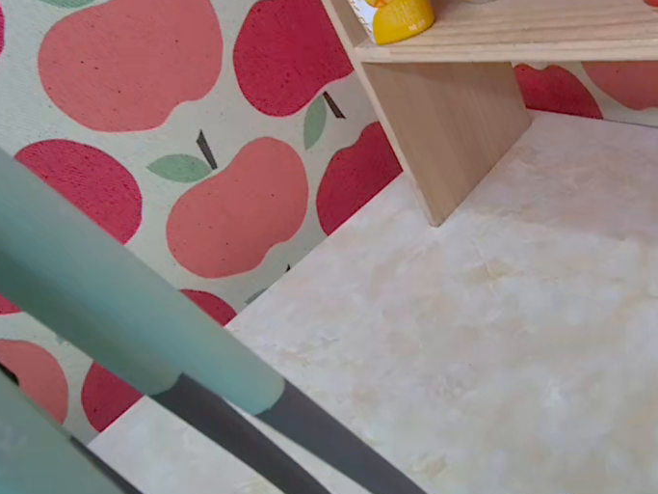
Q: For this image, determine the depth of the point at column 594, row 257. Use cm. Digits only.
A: 57
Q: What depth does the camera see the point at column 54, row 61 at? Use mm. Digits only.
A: 719
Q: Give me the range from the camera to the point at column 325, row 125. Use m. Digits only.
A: 0.88
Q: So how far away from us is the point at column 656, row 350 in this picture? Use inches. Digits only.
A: 18
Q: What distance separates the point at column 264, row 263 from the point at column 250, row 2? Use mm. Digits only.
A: 299
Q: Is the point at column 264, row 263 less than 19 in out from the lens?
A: nope
